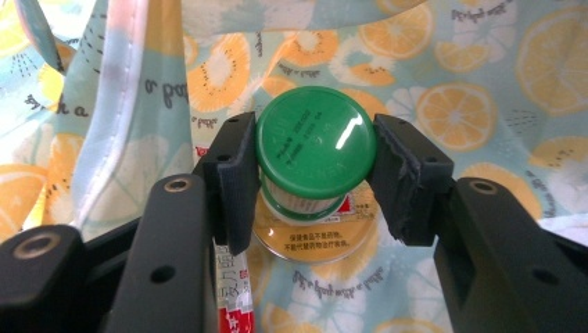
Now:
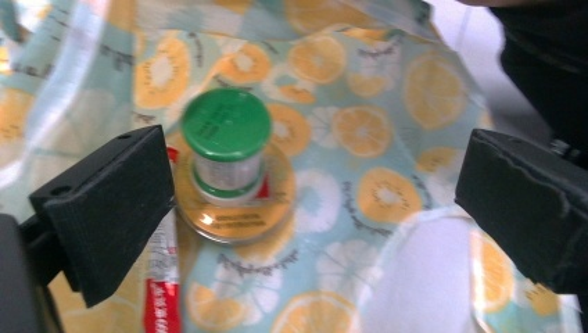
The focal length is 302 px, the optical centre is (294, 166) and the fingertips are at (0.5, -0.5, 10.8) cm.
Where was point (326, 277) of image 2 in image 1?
[419, 303]
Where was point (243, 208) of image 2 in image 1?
[320, 226]
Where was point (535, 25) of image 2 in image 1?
out of view
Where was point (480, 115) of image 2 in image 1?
out of view
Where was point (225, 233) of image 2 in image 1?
[301, 254]
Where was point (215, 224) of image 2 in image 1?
[289, 244]
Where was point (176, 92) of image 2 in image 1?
[237, 88]
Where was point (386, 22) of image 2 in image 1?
out of view
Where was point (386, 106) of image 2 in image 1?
[488, 82]
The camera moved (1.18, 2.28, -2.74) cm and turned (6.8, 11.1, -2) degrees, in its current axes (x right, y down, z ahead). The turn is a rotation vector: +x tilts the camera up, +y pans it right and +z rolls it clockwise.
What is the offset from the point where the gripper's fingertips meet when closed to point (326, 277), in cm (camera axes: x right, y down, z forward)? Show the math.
Same point in image 1: (419, 303)
Lens distortion: small
Corrected for the turn = (419, 303) rotated by (-6.8, -11.1, 2) degrees = (355, 343)
Disparity in y = 343 - 277 = 66 px
Pixels from centre = 343 - 166 = 177 px
Depth = (focal length * move down - pixels from centre * move ahead) / disparity = (302 * 2.28 - 177 * (-2.74)) / 66 = (688.56 - (-484.98)) / 66 = 1173.54 / 66 = 17.8 cm
Right of the camera = (x - centre x) * depth / focal length = (326 - 294) * 17.8 / 302 = 1.9 cm
Down from the camera = (y - centre y) * depth / focal length = (277 - 166) * 17.8 / 302 = 6.5 cm
Offset = (right, down, depth) - fingertips = (1.9, 6.5, 17.8) - (0.5, -0.5, 10.8) = (1.4, 7.0, 7.0) cm
Is that point where the fingertips would close? no
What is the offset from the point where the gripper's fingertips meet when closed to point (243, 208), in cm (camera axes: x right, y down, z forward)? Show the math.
Same point in image 1: (320, 226)
Lens distortion: small
Corrected for the turn = (320, 226) rotated by (-6.8, -11.1, 2) degrees = (258, 265)
Disparity in y = 265 - 208 = 57 px
Pixels from centre = 265 - 166 = 99 px
Depth = (focal length * move down - pixels from centre * move ahead) / disparity = (302 * 2.28 - 99 * (-2.74)) / 57 = (688.56 - (-271.26)) / 57 = 959.82 / 57 = 16.8 cm
Right of the camera = (x - centre x) * depth / focal length = (243 - 294) * 16.8 / 302 = -2.8 cm
Down from the camera = (y - centre y) * depth / focal length = (208 - 166) * 16.8 / 302 = 2.3 cm
Offset = (right, down, depth) - fingertips = (-2.8, 2.3, 16.8) - (0.5, -0.5, 10.8) = (-3.3, 2.8, 6.0) cm
Is that point where the fingertips would close? no
